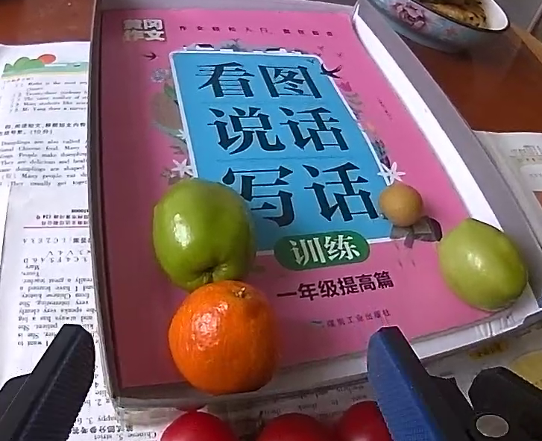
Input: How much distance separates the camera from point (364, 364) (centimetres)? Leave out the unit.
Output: 19.8
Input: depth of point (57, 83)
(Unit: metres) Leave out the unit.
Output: 0.273
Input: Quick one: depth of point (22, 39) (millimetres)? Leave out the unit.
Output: 295
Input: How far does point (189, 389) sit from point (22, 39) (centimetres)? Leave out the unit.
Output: 28.8
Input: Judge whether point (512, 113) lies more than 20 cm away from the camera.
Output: Yes.
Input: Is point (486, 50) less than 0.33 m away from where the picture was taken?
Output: No.
